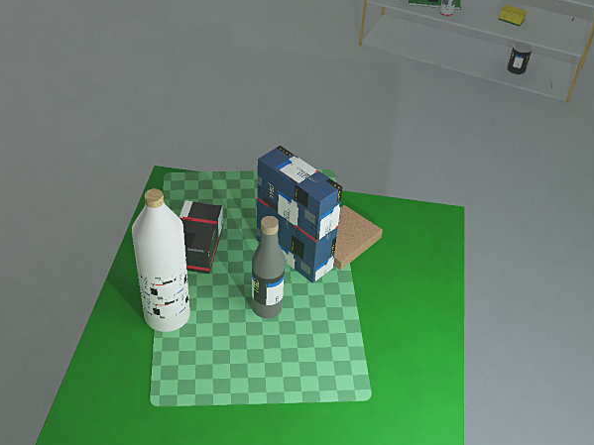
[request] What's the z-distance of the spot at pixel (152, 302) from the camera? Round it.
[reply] 5 feet
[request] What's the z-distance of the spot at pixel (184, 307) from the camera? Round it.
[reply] 5 feet
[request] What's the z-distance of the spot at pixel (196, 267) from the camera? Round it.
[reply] 5 feet
